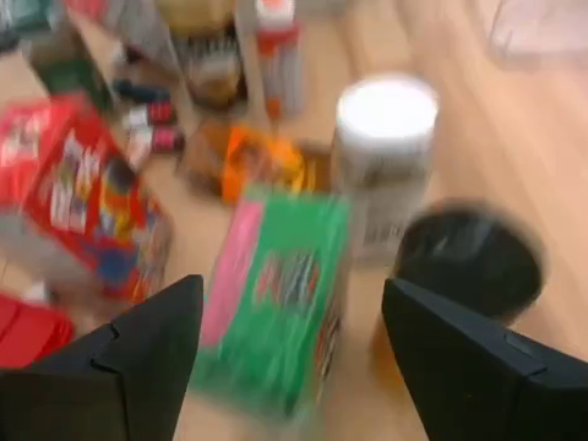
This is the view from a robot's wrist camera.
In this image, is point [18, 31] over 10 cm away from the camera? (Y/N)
Y

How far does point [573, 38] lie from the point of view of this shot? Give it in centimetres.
approximately 37.1 cm

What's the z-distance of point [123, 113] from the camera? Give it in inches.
approximately 14.5 in

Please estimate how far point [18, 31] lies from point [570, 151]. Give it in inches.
approximately 16.0 in

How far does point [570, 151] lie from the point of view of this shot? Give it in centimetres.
approximately 30.1 cm

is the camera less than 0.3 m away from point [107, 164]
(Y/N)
Y

